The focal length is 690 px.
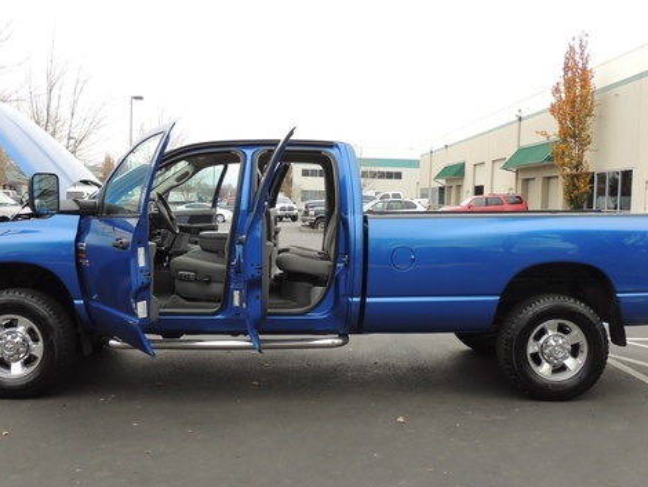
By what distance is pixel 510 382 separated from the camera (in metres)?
5.36

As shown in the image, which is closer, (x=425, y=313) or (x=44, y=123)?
(x=425, y=313)

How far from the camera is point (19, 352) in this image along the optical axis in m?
5.14

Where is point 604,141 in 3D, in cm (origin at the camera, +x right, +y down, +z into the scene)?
(1206, -438, 2954)

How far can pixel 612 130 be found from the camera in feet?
94.2

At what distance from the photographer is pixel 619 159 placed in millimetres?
27973

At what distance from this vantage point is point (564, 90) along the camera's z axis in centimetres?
3061

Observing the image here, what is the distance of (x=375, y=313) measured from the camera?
205 inches

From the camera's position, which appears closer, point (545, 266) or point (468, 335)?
point (545, 266)

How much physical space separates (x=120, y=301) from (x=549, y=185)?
33.6 m

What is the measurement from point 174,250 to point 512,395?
10.4 ft

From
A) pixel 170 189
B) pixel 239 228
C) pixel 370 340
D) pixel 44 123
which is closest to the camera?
pixel 239 228

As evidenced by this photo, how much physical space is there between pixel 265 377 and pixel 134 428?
155 cm

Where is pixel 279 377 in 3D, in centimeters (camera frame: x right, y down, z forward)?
(-39, 116, 594)

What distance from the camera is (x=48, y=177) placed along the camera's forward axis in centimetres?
518

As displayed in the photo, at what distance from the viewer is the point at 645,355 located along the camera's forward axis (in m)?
7.01

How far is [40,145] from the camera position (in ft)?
19.1

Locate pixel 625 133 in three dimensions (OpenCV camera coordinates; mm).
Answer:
(12081, -4421, 27576)

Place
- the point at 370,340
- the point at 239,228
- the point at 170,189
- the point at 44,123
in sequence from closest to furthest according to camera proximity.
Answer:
the point at 239,228
the point at 170,189
the point at 370,340
the point at 44,123

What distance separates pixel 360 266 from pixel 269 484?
74.6 inches

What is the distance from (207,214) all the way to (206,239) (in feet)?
3.50

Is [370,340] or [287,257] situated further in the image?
[370,340]

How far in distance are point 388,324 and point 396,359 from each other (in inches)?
62.3
